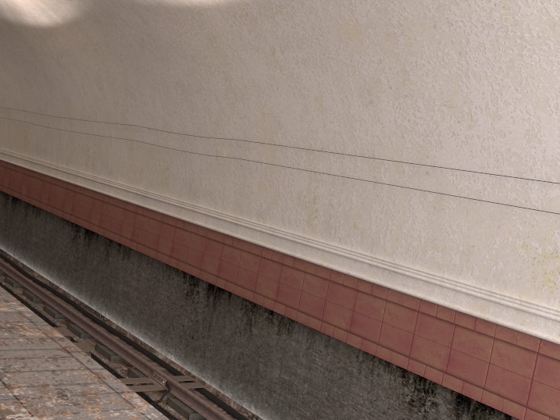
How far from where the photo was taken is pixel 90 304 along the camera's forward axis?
11.8 m

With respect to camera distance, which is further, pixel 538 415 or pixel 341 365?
pixel 341 365

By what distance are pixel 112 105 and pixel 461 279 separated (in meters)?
6.95

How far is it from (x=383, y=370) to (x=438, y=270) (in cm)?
120

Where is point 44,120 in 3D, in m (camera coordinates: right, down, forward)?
(-4.68, -1.78, 13.67)

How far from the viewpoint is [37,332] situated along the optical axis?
6.38 metres

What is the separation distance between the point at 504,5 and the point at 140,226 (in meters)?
6.92

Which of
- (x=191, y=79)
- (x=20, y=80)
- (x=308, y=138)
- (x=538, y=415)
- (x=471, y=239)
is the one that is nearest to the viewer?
(x=538, y=415)

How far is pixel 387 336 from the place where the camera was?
262 inches

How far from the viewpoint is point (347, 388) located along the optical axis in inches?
279

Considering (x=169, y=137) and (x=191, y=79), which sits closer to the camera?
(x=191, y=79)

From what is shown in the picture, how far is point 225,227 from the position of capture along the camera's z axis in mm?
8822

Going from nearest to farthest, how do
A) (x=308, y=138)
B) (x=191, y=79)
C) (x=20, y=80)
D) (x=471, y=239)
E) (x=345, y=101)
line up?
(x=471, y=239), (x=345, y=101), (x=308, y=138), (x=191, y=79), (x=20, y=80)

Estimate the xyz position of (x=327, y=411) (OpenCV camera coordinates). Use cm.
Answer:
(50, 211, 727)

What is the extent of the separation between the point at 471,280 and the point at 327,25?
264 centimetres

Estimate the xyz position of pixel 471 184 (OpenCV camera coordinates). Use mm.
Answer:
(1629, -216, 5937)

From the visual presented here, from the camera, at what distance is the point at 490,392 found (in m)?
5.75

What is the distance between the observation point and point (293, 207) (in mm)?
7835

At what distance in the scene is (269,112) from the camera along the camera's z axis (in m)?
7.86

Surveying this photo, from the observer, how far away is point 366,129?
675 centimetres

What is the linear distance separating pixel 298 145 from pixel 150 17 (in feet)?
8.72

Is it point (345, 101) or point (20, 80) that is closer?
point (345, 101)

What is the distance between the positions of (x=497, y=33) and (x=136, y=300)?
717 centimetres
